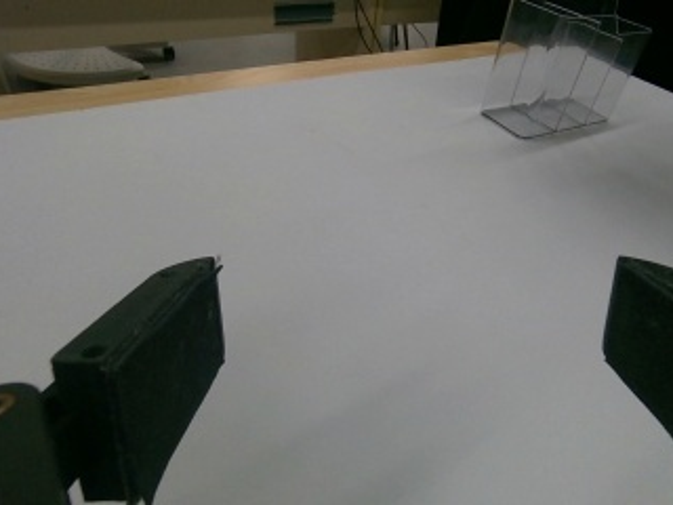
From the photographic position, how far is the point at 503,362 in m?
0.211

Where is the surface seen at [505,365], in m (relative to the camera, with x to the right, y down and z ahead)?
(0.080, 0.053, 0.209)

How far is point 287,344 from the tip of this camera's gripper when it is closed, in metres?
0.114

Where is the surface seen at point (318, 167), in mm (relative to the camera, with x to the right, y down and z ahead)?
(-12, -61, 329)

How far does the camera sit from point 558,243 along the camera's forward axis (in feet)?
0.926

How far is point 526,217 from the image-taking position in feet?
0.983

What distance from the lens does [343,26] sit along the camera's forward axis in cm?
154.0

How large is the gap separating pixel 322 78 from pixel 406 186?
19.2cm

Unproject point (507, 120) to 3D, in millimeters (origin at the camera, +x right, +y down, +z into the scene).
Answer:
(155, -118, 400)

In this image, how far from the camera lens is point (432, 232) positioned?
0.281 meters

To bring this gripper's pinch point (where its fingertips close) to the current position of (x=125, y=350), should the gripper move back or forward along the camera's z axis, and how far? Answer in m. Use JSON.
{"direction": "back", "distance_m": 0.048}

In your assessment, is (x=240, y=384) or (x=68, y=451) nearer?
(x=68, y=451)

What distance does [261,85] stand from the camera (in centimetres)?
42.7

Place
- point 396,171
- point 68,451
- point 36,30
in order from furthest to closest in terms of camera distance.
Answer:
point 36,30, point 396,171, point 68,451

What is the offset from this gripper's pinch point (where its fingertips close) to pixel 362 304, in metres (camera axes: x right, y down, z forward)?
(-0.004, 0.020, 0.122)

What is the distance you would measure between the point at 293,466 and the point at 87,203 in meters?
0.203

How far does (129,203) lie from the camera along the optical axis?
0.928 ft

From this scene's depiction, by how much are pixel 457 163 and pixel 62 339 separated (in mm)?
278

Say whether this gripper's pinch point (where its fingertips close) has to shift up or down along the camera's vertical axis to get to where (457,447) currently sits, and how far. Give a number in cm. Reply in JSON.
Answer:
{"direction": "down", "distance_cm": 7.1}

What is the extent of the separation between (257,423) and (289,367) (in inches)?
1.13

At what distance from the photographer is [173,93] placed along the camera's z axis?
437mm

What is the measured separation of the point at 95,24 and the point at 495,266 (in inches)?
53.05

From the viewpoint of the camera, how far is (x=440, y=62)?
0.572m

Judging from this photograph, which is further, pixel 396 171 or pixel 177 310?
pixel 396 171

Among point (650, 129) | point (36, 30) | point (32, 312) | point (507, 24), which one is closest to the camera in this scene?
point (32, 312)

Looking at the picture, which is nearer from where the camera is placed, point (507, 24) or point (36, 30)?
point (507, 24)

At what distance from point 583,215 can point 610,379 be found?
0.457 ft
